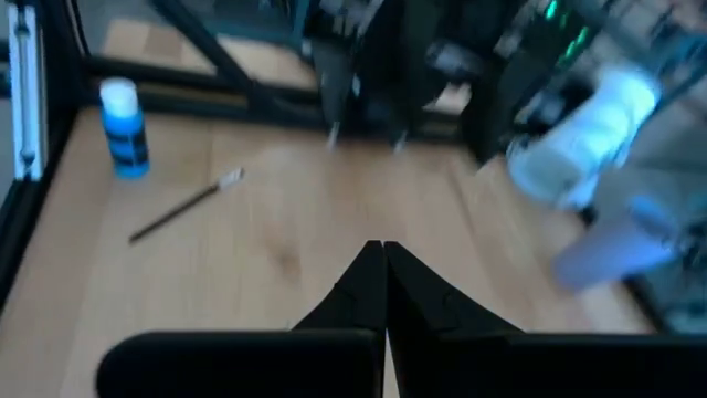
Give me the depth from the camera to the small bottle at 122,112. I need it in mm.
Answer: That's 313 mm.
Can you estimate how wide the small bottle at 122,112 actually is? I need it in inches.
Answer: roughly 1.3 in
